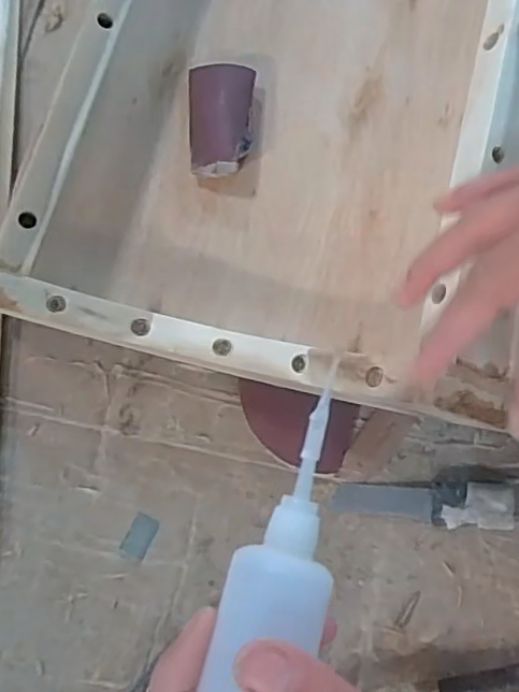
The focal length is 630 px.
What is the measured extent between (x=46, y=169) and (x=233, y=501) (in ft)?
0.738

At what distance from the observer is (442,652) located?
0.381 metres

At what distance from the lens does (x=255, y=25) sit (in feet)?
1.399

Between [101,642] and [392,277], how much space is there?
26.8 cm

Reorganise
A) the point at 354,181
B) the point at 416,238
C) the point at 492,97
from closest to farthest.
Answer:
the point at 492,97, the point at 416,238, the point at 354,181

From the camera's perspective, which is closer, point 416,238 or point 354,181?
point 416,238

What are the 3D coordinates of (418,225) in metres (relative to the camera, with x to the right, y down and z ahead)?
(0.092, -0.070, 0.347)

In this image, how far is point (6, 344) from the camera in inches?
16.50

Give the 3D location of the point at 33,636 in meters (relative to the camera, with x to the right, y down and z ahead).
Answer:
(-0.126, 0.163, 0.396)

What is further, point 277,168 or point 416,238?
point 277,168

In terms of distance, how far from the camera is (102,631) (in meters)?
0.396

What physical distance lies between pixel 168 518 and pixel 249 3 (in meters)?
0.352

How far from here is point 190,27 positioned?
16.69 inches

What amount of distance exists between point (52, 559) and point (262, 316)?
18.8 centimetres

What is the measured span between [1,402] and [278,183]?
22.1 cm

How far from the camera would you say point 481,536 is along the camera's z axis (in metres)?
0.385

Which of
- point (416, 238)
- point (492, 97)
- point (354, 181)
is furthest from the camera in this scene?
point (354, 181)

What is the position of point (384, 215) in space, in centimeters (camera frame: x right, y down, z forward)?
(7.5, -7.9, 36.2)

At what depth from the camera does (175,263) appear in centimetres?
40.9

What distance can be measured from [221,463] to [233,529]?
0.127 ft

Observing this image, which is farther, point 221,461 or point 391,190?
point 221,461

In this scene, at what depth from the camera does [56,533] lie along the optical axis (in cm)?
40.3

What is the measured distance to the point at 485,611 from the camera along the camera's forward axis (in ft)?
1.249
